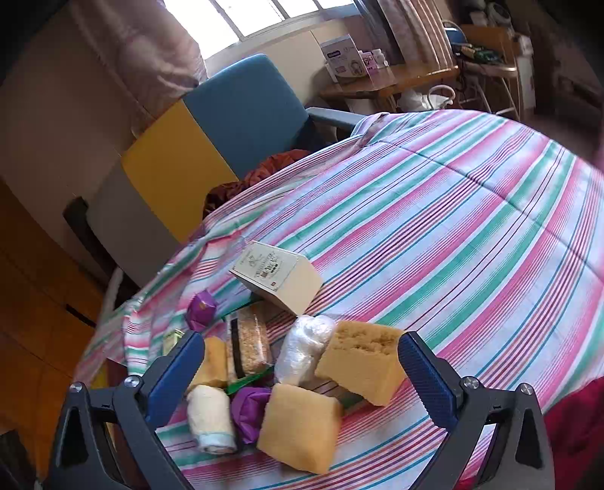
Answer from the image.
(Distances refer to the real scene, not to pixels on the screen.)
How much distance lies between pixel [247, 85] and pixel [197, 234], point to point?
25.5 inches
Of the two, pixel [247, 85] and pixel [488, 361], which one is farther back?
pixel [247, 85]
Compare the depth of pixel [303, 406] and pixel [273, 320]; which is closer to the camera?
pixel [303, 406]
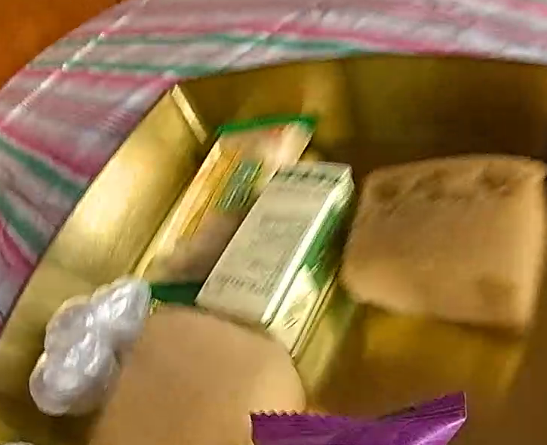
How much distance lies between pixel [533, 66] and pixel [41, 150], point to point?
14.9 inches
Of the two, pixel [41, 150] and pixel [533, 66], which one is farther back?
pixel [41, 150]
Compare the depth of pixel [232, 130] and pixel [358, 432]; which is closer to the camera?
pixel [358, 432]
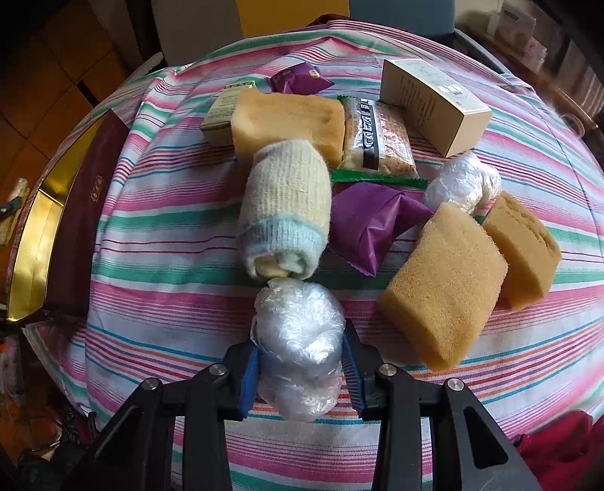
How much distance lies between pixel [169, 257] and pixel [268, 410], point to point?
5.2 inches
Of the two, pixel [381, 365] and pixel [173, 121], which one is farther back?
pixel [173, 121]
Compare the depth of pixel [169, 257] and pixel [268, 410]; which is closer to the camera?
pixel [268, 410]
